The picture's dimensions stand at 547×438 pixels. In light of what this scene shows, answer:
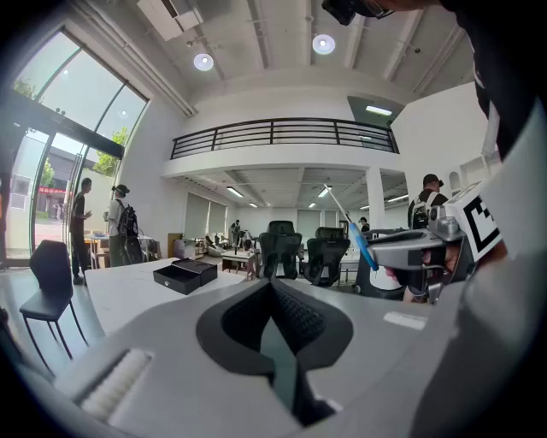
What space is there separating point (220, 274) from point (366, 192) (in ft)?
19.172

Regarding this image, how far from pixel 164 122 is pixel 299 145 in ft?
13.312

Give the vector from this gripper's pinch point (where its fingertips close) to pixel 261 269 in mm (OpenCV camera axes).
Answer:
(-127, 607, 1458)

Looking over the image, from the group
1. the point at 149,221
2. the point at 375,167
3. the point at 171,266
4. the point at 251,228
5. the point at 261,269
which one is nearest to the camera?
the point at 171,266

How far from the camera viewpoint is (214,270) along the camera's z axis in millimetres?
713

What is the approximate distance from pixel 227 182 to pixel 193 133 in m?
1.967

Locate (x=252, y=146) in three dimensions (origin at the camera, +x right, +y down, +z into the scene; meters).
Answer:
(-0.397, -1.556, 2.647)

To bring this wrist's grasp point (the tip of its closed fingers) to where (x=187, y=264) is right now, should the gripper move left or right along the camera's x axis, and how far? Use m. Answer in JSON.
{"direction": "left", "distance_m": 0.508}

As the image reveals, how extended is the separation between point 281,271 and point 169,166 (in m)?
3.993

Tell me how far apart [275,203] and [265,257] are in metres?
4.390

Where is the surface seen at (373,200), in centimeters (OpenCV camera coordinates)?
(217.5, -34.7, 231.8)

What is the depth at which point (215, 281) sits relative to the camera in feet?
2.265

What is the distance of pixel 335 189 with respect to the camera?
468.1cm

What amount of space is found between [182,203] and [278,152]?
3.726m

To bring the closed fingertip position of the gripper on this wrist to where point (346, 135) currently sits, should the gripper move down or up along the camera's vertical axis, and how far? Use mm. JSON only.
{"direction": "up", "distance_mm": 2032}

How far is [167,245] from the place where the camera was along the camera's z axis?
346.5 cm

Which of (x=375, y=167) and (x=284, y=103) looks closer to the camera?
(x=375, y=167)

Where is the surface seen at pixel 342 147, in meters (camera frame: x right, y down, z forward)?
(1.530, -1.481, 2.363)

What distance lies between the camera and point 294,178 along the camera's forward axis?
3.818 metres

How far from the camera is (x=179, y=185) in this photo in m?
3.876

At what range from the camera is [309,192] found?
496.6 cm

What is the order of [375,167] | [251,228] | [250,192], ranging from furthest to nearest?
[251,228]
[250,192]
[375,167]

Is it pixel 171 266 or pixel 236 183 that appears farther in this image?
pixel 236 183

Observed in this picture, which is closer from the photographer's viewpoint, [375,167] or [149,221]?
[375,167]

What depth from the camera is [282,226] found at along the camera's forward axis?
1.552 m

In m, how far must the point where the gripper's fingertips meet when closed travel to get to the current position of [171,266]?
0.834

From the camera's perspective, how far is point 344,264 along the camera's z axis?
8.448 ft
